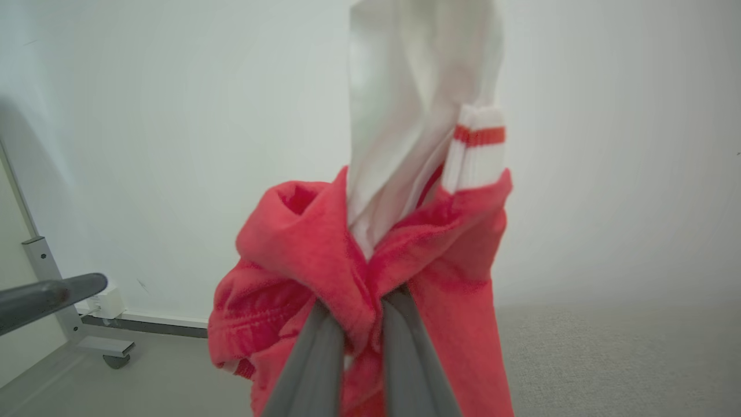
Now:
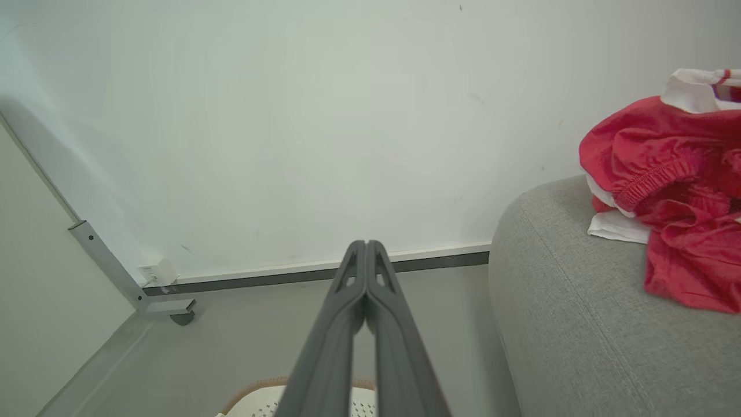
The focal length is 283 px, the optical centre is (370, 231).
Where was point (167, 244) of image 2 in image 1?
[123, 275]
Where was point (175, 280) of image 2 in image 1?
[120, 314]
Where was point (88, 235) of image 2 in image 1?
[41, 253]
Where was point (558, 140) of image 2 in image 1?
[526, 256]
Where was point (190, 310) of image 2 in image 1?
[126, 354]
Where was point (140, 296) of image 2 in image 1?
[76, 327]
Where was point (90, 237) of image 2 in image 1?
[42, 256]
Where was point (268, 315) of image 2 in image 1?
[210, 375]
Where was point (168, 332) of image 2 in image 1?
[95, 373]
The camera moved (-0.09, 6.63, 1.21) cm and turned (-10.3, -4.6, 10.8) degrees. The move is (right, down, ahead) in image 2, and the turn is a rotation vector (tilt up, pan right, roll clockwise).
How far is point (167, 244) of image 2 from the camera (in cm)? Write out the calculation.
In image 1: (123, 275)
Lens distortion: too large to triangulate
Depth by eye: about 88.5 cm
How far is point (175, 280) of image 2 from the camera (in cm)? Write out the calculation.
In image 1: (120, 314)
Lens distortion: too large to triangulate
Depth by eye: about 94.3 cm
